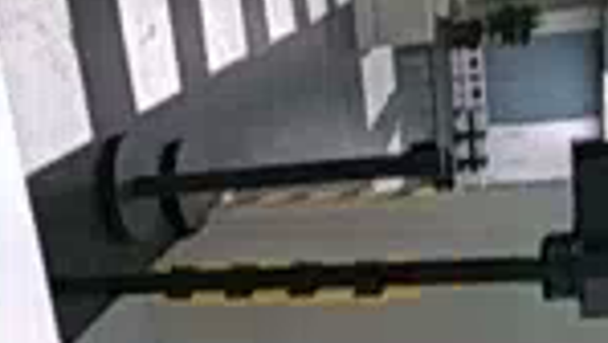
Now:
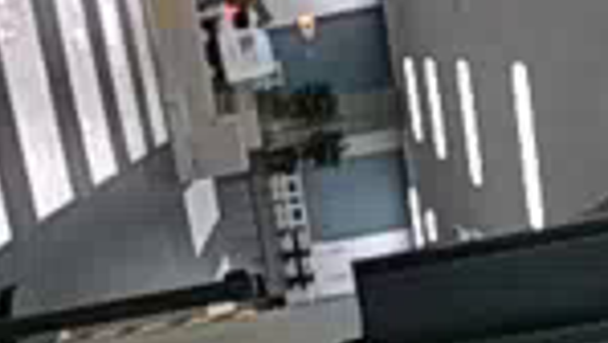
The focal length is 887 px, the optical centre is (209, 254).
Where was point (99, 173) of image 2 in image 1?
[277, 30]
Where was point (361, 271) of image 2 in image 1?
[579, 154]
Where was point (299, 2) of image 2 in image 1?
out of view
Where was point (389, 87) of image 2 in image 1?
out of view
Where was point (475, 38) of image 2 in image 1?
out of view
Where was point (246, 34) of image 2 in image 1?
out of view
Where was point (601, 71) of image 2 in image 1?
out of view
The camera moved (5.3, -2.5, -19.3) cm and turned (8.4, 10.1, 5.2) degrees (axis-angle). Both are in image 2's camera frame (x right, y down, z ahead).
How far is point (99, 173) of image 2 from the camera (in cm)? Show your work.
In image 1: (277, 30)
Lens distortion: small
Corrected for the turn = (277, 30) rotated by (-8.4, -10.1, -5.2) degrees = (106, 166)
Parallax in x = 106 − 99 = 7 px, too small to triangulate
Depth by eye ≈ 455.8 cm
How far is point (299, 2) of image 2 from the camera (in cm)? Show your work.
In image 1: out of view, so can't triangulate
Depth by eye ≈ 1338.7 cm
